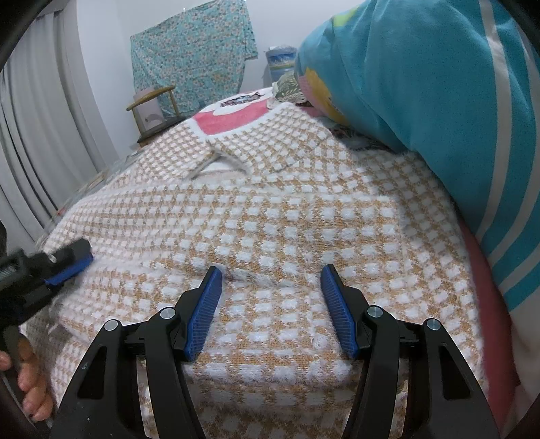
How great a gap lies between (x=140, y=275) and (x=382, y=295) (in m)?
0.16

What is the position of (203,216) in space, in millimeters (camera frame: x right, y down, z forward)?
(-49, -3, 151)

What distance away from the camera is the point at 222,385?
0.07 metres

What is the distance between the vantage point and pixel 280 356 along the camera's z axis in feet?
0.26

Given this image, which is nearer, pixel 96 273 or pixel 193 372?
pixel 193 372

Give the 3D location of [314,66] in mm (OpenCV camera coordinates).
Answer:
(61, -212, 228)

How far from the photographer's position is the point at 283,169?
19.8cm

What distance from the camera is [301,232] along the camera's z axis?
13.4cm

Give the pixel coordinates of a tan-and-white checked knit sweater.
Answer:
(286, 216)

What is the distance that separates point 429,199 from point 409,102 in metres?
0.08

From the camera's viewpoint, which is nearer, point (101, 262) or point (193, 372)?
point (193, 372)

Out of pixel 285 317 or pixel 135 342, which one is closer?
pixel 135 342

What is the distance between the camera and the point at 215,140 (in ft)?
0.84

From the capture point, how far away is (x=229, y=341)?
9.0cm

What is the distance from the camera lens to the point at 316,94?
28.8 cm

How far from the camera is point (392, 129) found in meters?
0.15

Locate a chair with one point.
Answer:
(161, 129)

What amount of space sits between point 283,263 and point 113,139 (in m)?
2.14

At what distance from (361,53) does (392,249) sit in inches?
6.90
